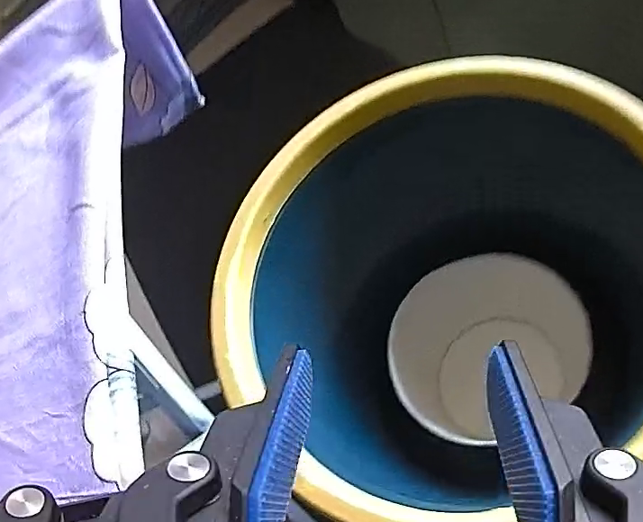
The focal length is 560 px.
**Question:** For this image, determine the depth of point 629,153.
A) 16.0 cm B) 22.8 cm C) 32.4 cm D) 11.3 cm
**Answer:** B)

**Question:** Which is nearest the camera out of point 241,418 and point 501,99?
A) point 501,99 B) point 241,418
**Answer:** B)

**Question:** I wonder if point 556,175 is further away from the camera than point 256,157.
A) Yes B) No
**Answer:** B)

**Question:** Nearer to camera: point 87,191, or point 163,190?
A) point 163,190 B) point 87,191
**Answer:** B)

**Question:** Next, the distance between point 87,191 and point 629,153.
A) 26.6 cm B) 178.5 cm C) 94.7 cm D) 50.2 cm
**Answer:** A)

